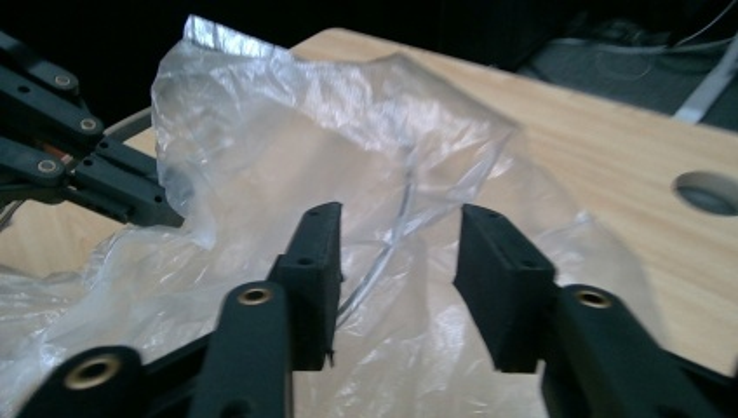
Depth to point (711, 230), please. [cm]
27.4 centimetres
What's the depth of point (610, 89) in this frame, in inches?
58.1 inches
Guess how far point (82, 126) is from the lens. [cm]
15.2 centimetres
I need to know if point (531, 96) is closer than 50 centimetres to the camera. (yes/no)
yes
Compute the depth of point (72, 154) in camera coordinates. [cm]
15.5 centimetres
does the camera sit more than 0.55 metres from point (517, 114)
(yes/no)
no
